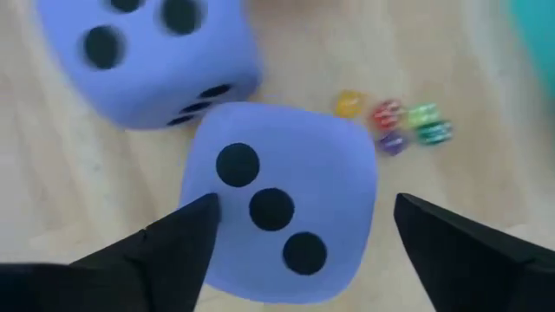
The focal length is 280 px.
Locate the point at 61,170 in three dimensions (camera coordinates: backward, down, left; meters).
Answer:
(-0.173, 0.008, 0.135)

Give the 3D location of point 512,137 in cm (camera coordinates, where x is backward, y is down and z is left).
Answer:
(-19.3, -1.4, -16.2)

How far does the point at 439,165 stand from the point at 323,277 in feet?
0.431

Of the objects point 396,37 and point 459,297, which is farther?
point 396,37

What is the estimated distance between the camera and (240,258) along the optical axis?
0.348ft

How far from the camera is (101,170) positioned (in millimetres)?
175

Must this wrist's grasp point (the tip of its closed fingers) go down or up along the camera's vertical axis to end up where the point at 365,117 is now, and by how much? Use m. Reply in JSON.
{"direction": "up", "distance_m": 0.045}

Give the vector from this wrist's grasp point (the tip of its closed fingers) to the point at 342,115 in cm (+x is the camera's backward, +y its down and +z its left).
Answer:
(-7.3, -4.6, -3.0)

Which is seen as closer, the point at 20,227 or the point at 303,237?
the point at 303,237

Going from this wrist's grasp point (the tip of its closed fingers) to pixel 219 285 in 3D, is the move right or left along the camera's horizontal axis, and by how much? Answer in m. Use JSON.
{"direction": "left", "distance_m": 0.033}

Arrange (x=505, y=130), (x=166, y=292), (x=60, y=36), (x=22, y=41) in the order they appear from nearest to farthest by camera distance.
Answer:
(x=166, y=292), (x=60, y=36), (x=22, y=41), (x=505, y=130)

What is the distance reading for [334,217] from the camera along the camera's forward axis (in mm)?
105

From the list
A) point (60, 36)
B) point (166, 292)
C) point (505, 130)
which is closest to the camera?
point (166, 292)

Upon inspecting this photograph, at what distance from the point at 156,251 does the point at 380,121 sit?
0.524 feet

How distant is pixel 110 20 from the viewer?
94 millimetres

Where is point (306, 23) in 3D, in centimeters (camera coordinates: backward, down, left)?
(-17.6, -8.4, -1.7)

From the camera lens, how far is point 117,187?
0.176m

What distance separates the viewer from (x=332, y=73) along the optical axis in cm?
18.0

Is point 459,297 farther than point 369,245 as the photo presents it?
No

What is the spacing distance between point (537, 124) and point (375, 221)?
0.429ft

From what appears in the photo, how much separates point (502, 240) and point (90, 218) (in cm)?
20.6

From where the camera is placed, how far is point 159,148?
0.577 ft

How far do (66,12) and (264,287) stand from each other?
11.8 centimetres

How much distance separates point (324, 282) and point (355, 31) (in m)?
0.150

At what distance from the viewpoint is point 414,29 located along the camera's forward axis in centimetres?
18.1

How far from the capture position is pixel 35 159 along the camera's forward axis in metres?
0.171

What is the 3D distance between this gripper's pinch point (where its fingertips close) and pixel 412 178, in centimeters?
11.4
